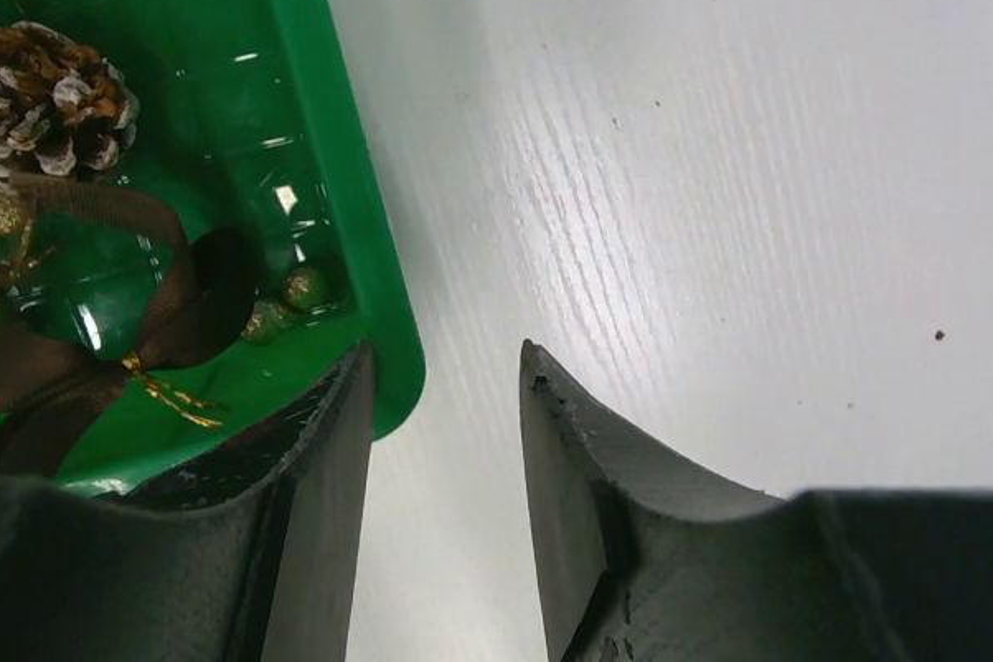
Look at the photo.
**Which one is closer to the fingertips here, the gold glitter ball at (0, 215) or the pine cone at (33, 101)? Reply in plain English.**
It's the pine cone that's closer.

